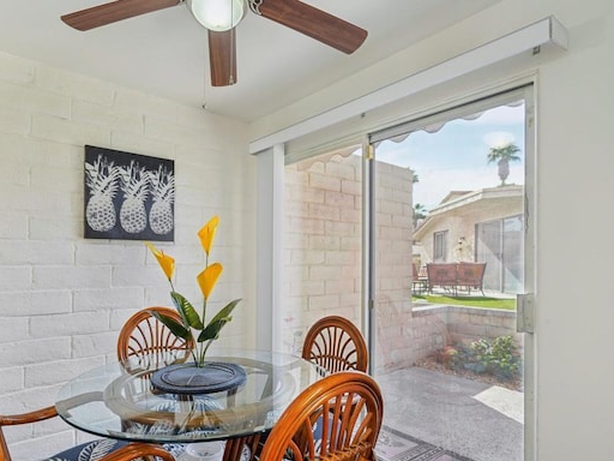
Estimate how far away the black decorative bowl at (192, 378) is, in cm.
160.8
